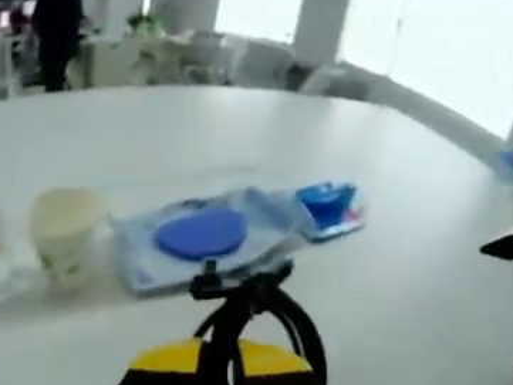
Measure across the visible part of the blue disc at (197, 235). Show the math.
Real span ~ 11.0 cm
Edge pixels: (156, 245), (246, 225)
Apparent span = sqrt((246 - 156)**2 + (245 - 225)**2) = 92 px
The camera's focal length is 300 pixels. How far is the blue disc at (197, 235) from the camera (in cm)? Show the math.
Depth = focal length * real span / apparent span = 300 * 11.0 / 92 = 35.9 cm
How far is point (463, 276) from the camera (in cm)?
36.4
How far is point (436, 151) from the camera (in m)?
1.02
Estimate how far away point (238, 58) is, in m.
2.25
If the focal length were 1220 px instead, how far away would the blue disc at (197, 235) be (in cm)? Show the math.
Depth = focal length * real span / apparent span = 1220 * 11.0 / 92 = 145.9 cm
